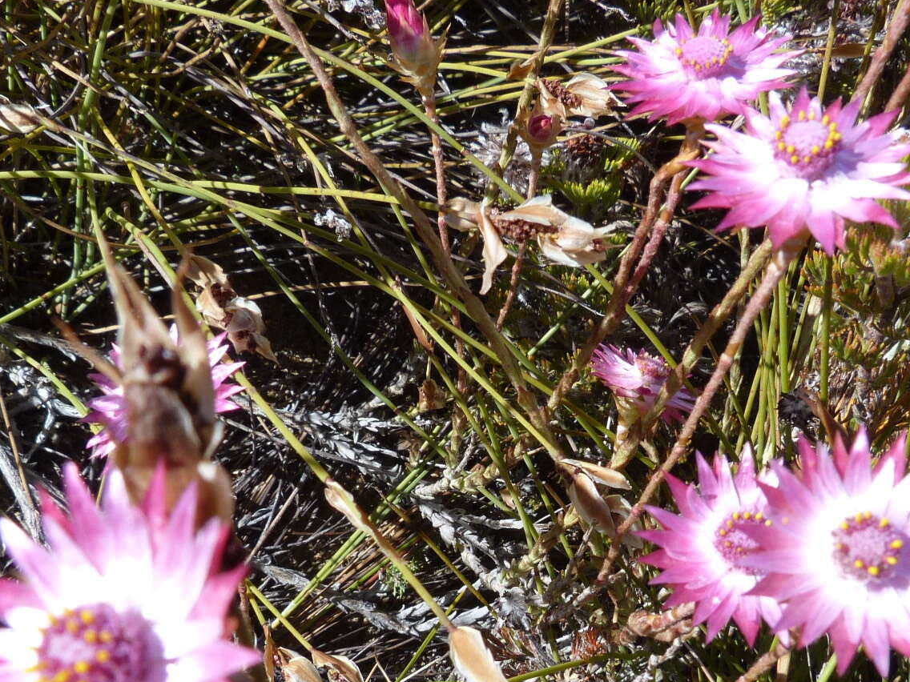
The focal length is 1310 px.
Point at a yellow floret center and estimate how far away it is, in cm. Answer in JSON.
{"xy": [96, 657], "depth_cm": 12.2}
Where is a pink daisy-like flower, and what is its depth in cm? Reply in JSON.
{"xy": [102, 659], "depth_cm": 12.3}
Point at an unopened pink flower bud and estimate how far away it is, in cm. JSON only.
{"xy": [411, 38], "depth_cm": 17.4}
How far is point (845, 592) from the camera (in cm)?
16.3
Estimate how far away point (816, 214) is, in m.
0.157
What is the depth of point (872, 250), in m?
0.174
